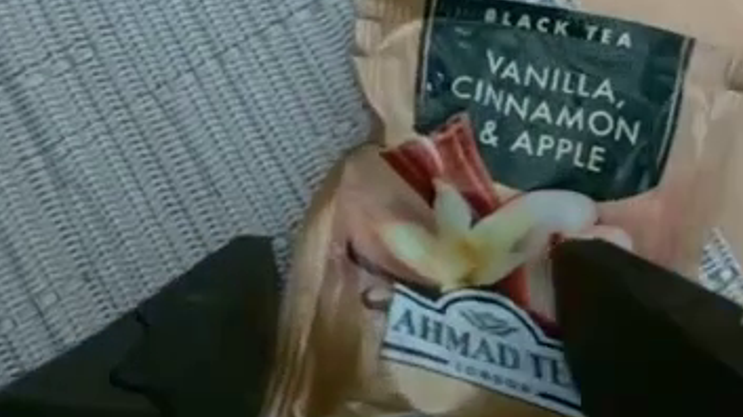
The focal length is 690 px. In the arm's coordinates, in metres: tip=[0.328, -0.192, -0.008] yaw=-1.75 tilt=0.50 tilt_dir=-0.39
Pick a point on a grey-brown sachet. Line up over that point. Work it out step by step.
Grey-brown sachet: pixel (523, 249)
Where the gripper would land: (414, 253)
Error right in the image: about 0.012 m
Error up in the image: about 0.001 m
Image right, in the arm's axes = (cos(yaw), sin(yaw)) = (cos(-1.75), sin(-1.75)) = (-0.178, -0.984)
Image up, in the arm's axes = (-sin(yaw), cos(yaw)) = (0.984, -0.178)
Move = error right * image right + error up * image up = 0.012 * (-0.178, -0.984) + 0.001 * (0.984, -0.178) = (-0.001, -0.012) m
New position = tip + move = (0.328, -0.192) + (-0.001, -0.012) = (0.327, -0.204) m
Distance to move = sqrt((-0.001)^2 + (-0.012)^2) = 0.012 m
Lined up to begin with (within 0.02 m)? 0.012 < 0.02, so yes
